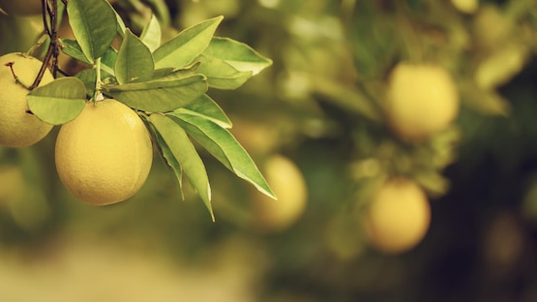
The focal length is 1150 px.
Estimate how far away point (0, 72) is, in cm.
84.0
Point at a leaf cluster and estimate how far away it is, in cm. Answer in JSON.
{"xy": [156, 83], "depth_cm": 81.9}
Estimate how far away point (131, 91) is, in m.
0.836
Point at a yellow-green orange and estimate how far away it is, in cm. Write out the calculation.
Position in the image: (104, 153)
Edges: (90, 203), (118, 102)
Span in the image = √((118 − 90)² + (203 − 102)²) = 105 px
True span ≈ 7.7 cm
Depth = focal length × true span ÷ span in the image = 1150 × 7.7 ÷ 105 = 84.3 cm
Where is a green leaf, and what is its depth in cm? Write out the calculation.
Position in the image: (223, 148)
Edges: (171, 112), (275, 196)
Span in the image = √((275 − 171)² + (196 − 112)²) = 134 px
True span ≈ 9.9 cm
Depth = focal length × true span ÷ span in the image = 1150 × 9.9 ÷ 134 = 85.0 cm
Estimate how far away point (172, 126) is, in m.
0.855
